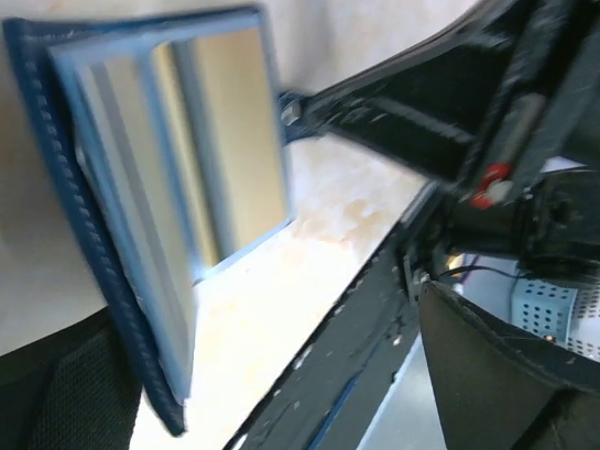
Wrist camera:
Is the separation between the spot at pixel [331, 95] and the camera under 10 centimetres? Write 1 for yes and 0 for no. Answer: 0
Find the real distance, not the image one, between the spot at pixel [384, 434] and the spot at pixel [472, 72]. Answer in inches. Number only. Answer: 11.9
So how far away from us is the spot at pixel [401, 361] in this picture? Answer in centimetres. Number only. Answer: 39.6
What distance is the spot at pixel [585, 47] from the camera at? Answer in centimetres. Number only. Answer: 16.5
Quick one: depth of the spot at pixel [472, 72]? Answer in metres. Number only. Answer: 0.198
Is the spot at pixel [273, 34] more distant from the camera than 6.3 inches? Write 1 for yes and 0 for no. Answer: 1
